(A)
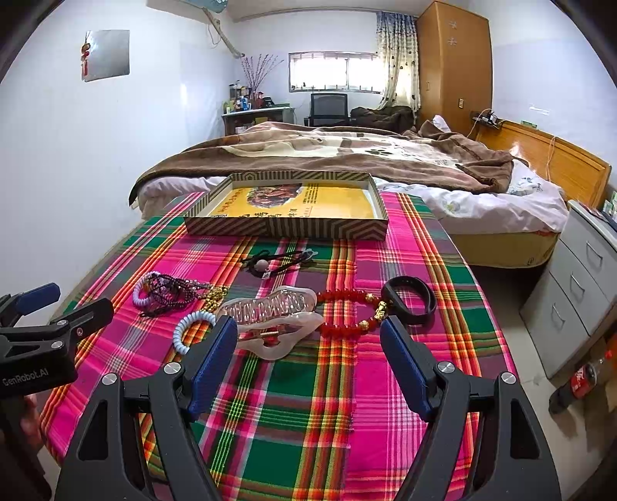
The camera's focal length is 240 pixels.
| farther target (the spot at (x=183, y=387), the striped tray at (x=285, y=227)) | The striped tray at (x=285, y=227). |
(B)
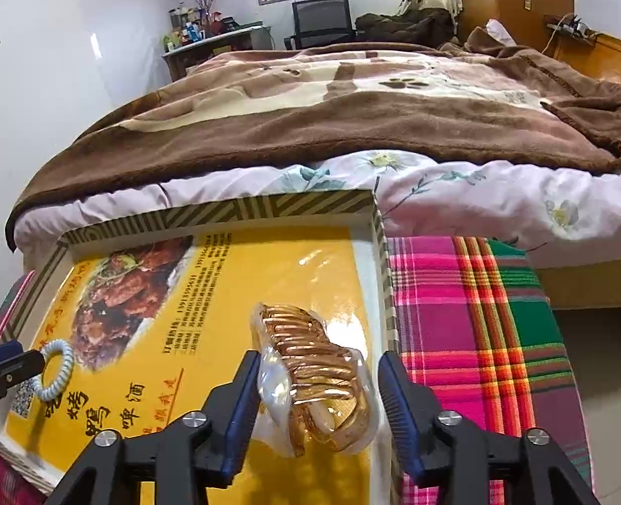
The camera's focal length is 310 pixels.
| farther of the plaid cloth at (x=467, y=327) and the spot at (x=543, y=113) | The spot at (x=543, y=113). |
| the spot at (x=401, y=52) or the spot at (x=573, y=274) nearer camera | The spot at (x=573, y=274). |
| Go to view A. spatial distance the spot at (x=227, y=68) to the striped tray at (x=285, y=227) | 293.4cm. |
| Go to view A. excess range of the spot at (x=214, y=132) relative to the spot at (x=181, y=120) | 56.3cm. |
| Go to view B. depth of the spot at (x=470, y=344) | 15.6cm. |
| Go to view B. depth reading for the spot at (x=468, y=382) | 14.0cm. |
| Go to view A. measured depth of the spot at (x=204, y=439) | 13.0cm. |
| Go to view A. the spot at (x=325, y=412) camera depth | 15.3cm. |
